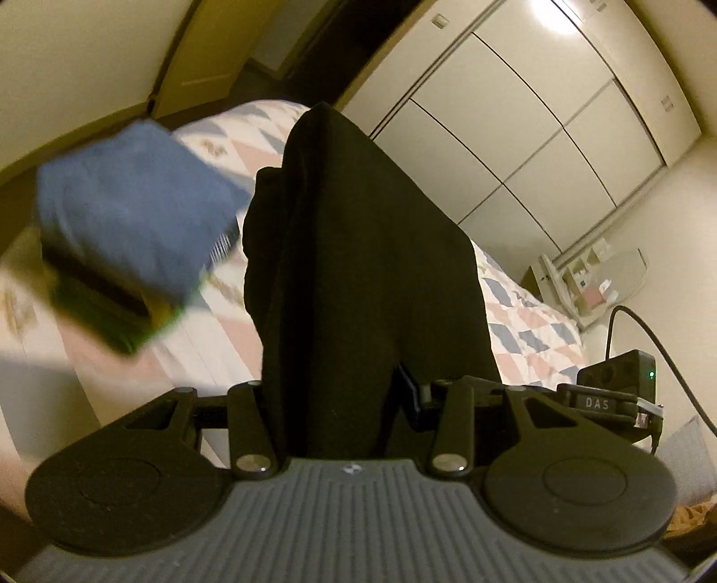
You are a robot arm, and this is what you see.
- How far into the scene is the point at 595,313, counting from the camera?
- 1.79 m
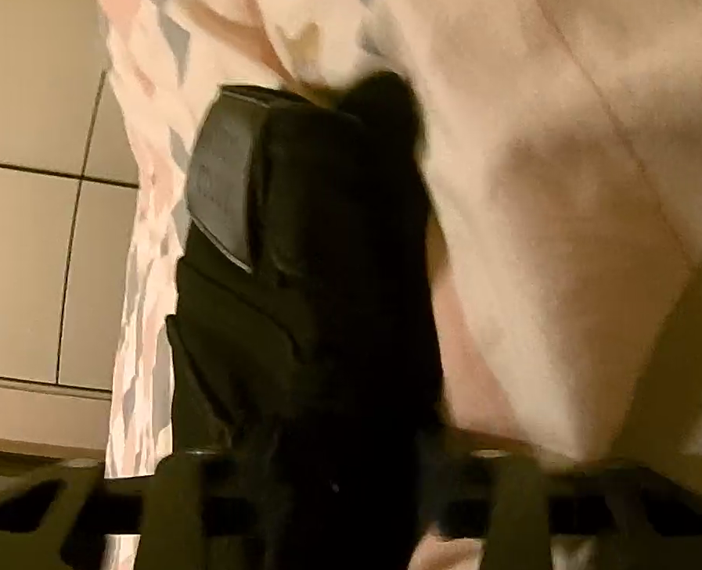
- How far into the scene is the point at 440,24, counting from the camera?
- 0.12 m
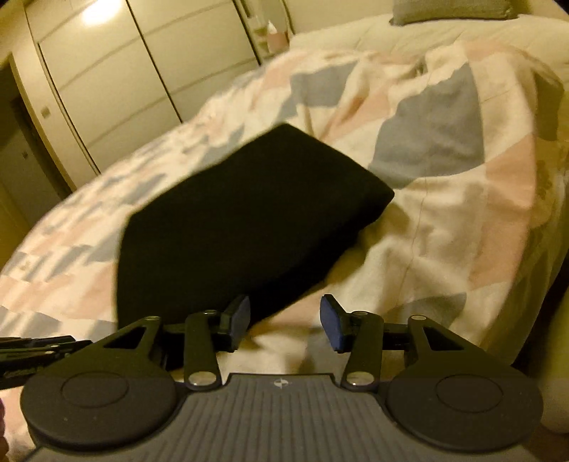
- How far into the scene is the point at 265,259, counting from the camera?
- 0.21 m
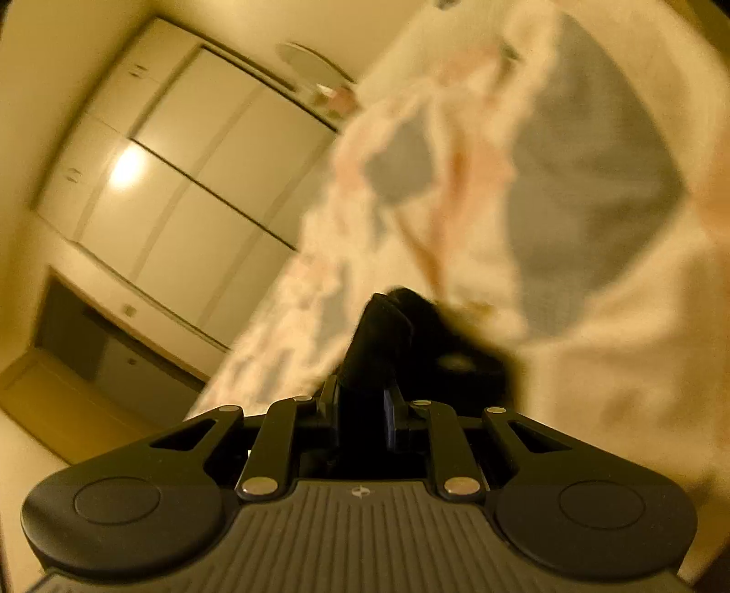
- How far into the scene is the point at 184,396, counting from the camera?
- 3.53 m
